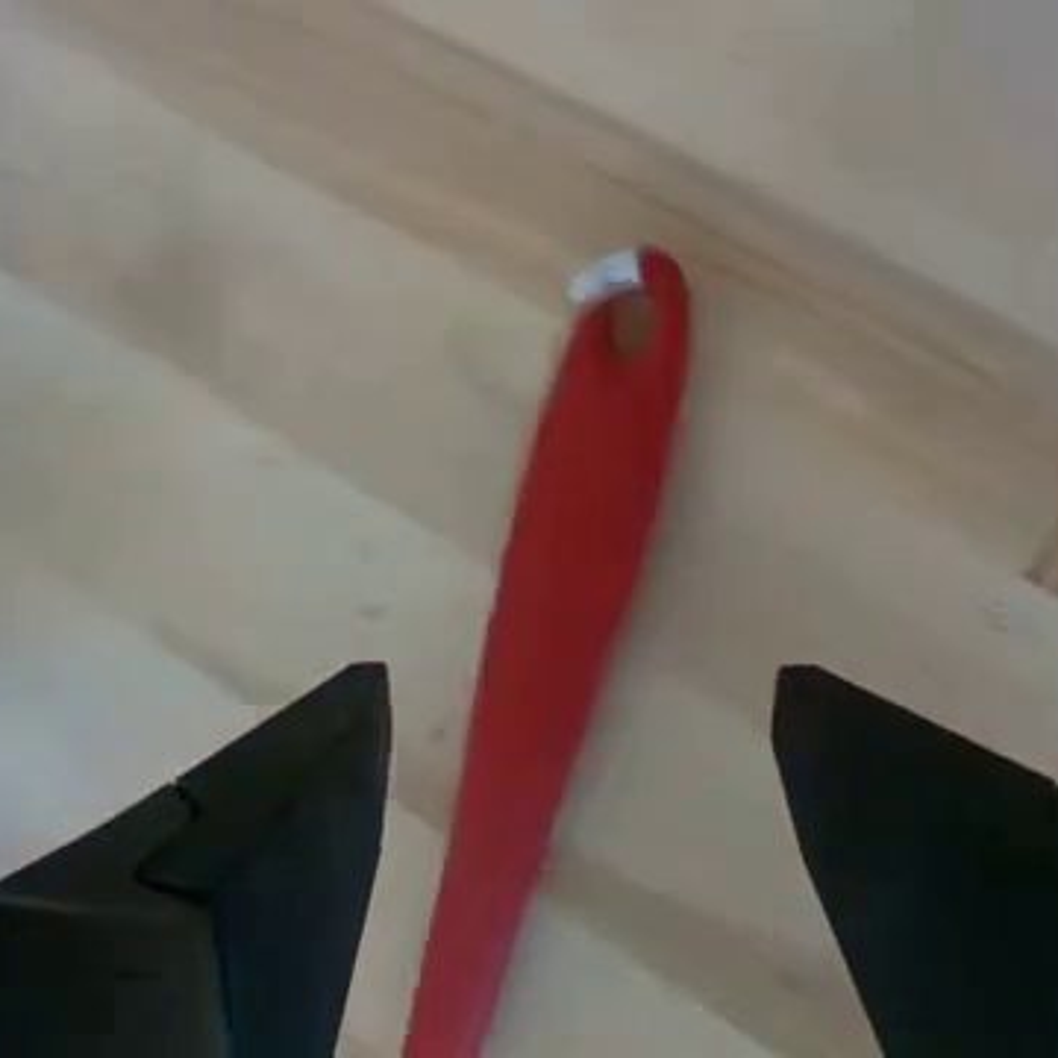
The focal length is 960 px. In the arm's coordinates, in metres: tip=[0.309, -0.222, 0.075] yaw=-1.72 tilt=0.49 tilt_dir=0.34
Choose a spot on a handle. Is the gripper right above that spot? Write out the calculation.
Handle: at (580, 559)
Where the gripper would land: (641, 674)
Offset right in the image ≈ -0.008 m
Offset up in the image ≈ 0.020 m
Image right, in the arm's axes = (cos(yaw), sin(yaw)) = (cos(-1.72), sin(-1.72)) = (-0.149, -0.989)
Image up, in the arm's axes = (-sin(yaw), cos(yaw)) = (0.989, -0.149)
Move = offset right × image right + offset up × image up = -0.008 × (-0.149, -0.989) + 0.020 × (0.989, -0.149) = (0.021, 0.005) m
Target = tip + move = (0.309, -0.222) + (0.021, 0.005) = (0.330, -0.217) m
Length of the move = √(0.021² + 0.005²) = 0.022 m
Lined up (within 0.02 m)? 0.022 ≥ 0.02, so no
